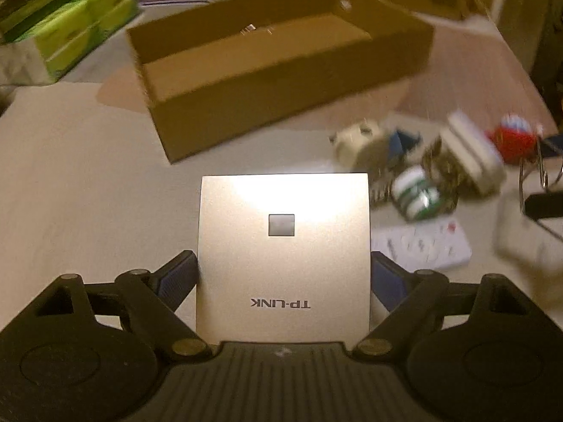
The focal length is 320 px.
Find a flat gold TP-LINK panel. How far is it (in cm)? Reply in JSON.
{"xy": [285, 249], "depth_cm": 13.6}
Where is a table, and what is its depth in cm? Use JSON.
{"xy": [56, 186], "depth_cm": 26.5}
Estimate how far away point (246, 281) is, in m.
0.133
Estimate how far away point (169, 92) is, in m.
0.348
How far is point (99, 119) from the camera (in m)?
0.327
